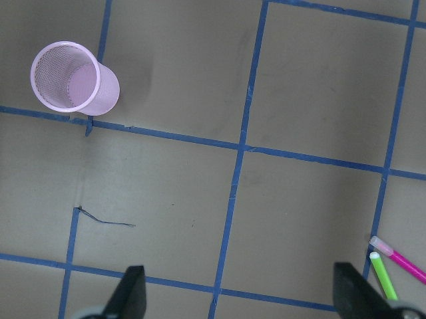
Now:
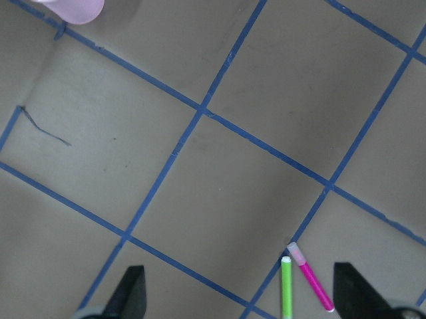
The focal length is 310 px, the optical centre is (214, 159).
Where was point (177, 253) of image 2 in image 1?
[269, 288]
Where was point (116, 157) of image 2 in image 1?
[180, 221]
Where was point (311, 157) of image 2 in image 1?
[359, 152]
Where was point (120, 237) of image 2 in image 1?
[211, 294]
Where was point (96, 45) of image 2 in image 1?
[126, 126]
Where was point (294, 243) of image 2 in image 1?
[375, 237]
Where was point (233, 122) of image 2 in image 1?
[275, 148]
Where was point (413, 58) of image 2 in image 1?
[415, 28]
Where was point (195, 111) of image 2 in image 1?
[236, 151]
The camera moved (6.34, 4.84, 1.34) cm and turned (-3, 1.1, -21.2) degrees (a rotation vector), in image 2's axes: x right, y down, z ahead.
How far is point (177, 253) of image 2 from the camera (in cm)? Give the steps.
In image 1: (269, 288)
Lens distortion: small
Without the rotation = (269, 288) rotated by (3, -1.1, 21.2) degrees = (216, 279)
Parallax in x = 216 − 177 = 39 px
Pixels from centre = 216 − 214 = 2 px
Depth = (focal length × move right − pixels from centre × move ahead) / parallax = (310 × 6.34 − 2 × 1.34) / 39 = (1965.4 − 2.68) / 39 = 1962.72 / 39 = 50.3 cm
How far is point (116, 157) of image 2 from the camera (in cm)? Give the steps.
In image 1: (180, 221)
Lens distortion: small
Without the rotation = (180, 221) rotated by (3, -1.1, 21.2) degrees = (157, 187)
Parallax in x = 157 − 116 = 41 px
Pixels from centre = 157 − 214 = -57 px
Depth = (focal length × move right − pixels from centre × move ahead) / parallax = (310 × 6.34 − (-57) × 1.34) / 41 = (1965.4 − (-76.38)) / 41 = 2041.78 / 41 = 49.8 cm
